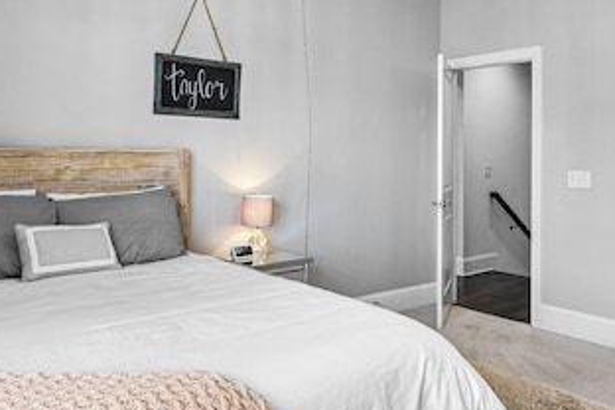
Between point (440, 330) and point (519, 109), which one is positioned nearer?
point (440, 330)

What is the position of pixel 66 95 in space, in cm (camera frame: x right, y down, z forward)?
(-131, -61, 330)

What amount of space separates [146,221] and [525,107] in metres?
4.83

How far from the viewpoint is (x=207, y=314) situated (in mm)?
2119

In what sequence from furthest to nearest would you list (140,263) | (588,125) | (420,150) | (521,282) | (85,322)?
(521,282) > (420,150) > (588,125) > (140,263) > (85,322)

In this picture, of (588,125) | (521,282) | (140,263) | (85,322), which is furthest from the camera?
(521,282)

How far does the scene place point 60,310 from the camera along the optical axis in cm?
217

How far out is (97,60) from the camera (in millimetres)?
3380

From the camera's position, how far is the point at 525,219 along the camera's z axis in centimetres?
653

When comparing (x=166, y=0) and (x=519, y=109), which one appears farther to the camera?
(x=519, y=109)

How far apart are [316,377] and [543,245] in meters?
3.23

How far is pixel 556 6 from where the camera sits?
4.16m

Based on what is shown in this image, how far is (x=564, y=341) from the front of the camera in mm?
4134

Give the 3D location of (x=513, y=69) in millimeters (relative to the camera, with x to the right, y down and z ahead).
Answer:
(2285, -1501, 6424)

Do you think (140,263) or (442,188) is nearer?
(140,263)

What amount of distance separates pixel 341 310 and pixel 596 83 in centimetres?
288

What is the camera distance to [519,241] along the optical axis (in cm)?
654

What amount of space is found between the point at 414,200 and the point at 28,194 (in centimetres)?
304

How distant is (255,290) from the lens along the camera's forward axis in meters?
2.46

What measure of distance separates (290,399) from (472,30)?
3962 mm

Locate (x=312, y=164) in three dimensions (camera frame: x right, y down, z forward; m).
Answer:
(0.04, -0.31, 4.36)

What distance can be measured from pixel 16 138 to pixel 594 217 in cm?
362

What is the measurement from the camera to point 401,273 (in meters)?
4.95
